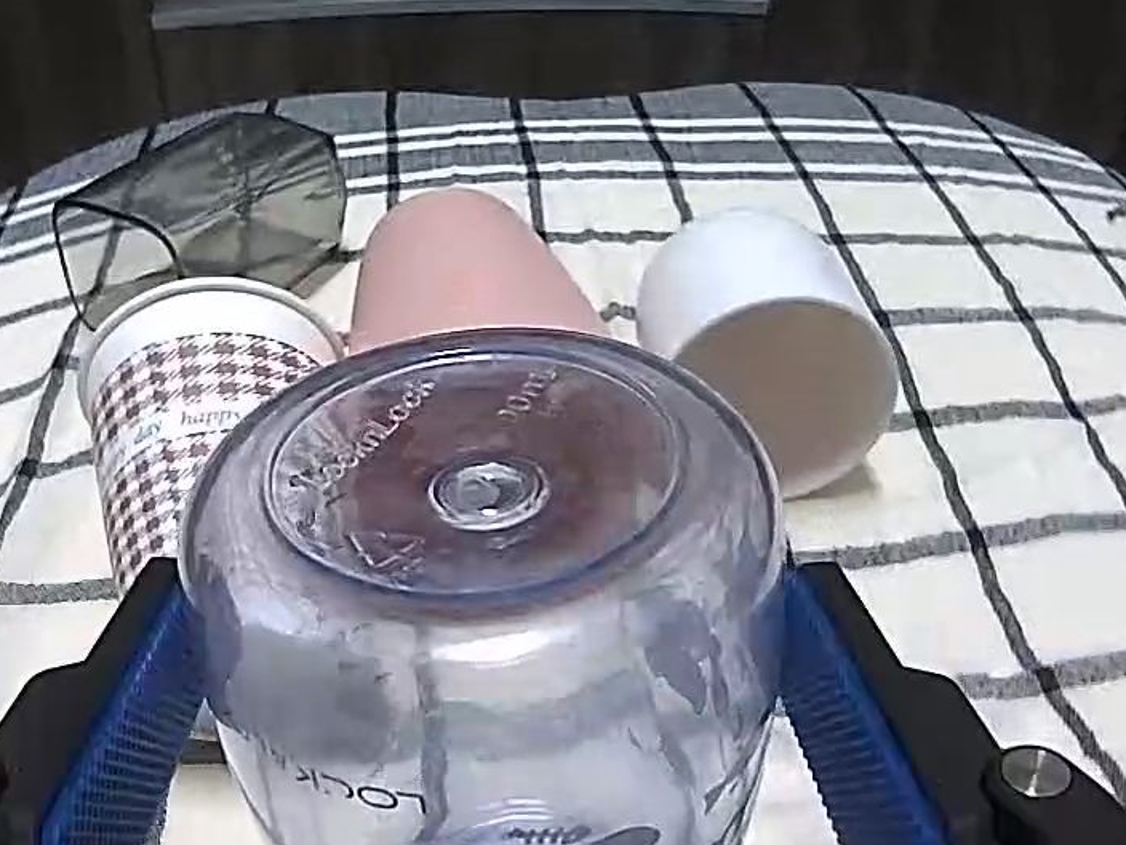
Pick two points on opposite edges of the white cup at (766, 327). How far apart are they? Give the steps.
Actual size ≈ 8.1 cm
Endpoints: (678, 234), (875, 442)
Size in the image = √((875 - 678)² + (442 - 234)²) = 286 px
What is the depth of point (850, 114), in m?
0.481
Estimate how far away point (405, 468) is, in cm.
10.3
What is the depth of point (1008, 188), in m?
0.416
